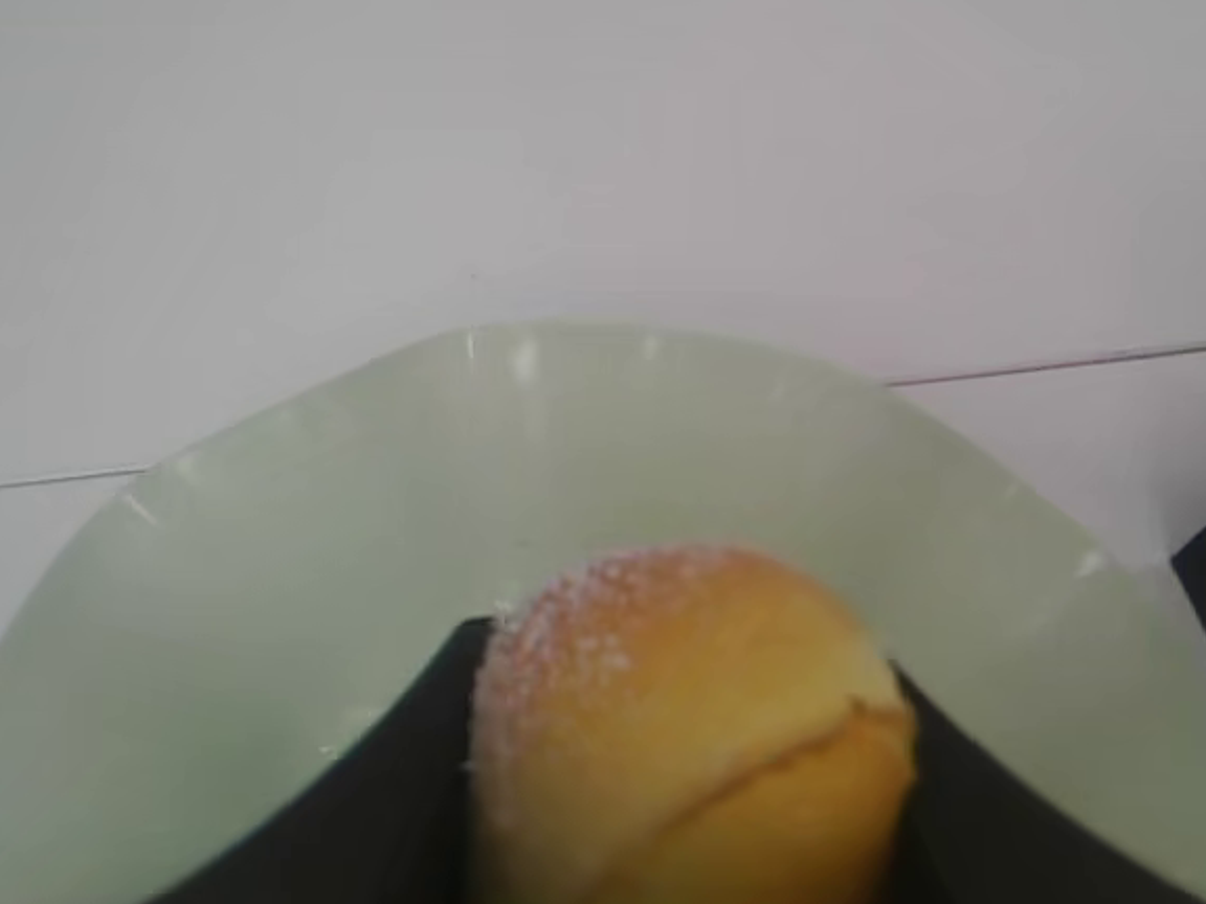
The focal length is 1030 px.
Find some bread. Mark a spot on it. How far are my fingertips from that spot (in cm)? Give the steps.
Where the fingertips would meet: pixel (660, 695), depth ≈ 12.0 cm
Bread: pixel (608, 840), depth ≈ 7.9 cm
Ahead = object depth − fingertip depth = 7.9 − 12.0 = -4.1 cm
Right of the fingertips ≈ -0.5 cm
Down from the fingertips ≈ 0.0 cm
Total distance = √(ahead² + right² + down²) = √((-4.1)² + (-0.5)² + 0.0²) = 4.1 cm
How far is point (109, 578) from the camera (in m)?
0.179
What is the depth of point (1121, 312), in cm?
30.3
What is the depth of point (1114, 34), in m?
0.377
